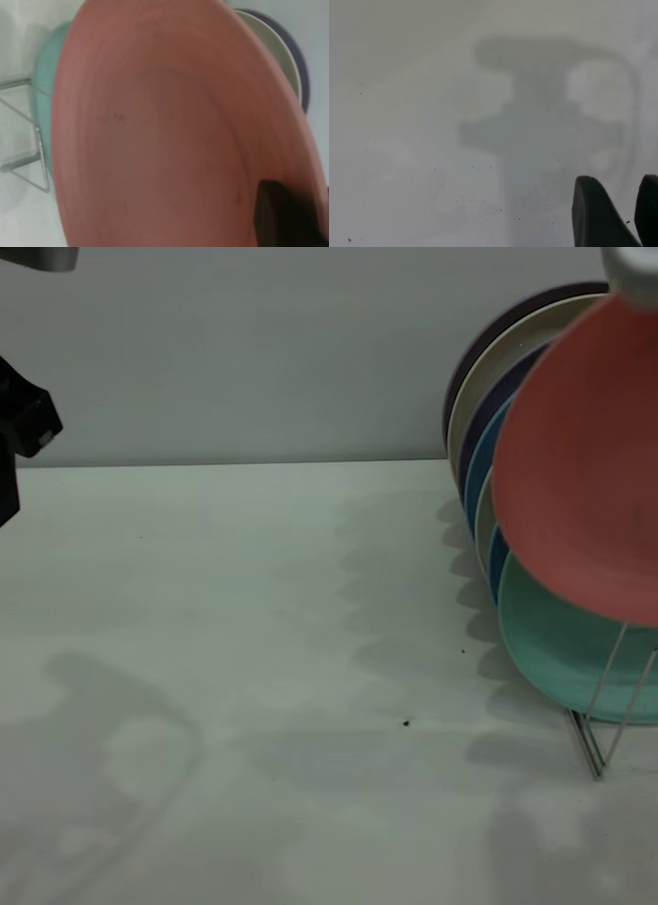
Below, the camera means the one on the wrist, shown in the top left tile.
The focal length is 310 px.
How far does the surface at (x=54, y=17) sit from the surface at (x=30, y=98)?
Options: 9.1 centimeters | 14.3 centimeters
9.1 centimeters
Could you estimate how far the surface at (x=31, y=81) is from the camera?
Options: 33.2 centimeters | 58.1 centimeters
33.2 centimeters
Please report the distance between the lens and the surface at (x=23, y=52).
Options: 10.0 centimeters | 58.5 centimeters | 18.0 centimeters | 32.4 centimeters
32.4 centimeters
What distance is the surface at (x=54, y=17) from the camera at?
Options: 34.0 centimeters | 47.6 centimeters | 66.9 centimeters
34.0 centimeters
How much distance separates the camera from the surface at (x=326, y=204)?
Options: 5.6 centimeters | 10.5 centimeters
10.5 centimeters
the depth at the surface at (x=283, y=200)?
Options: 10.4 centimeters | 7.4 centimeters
10.4 centimeters
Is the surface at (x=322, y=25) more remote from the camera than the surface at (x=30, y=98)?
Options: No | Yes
Yes
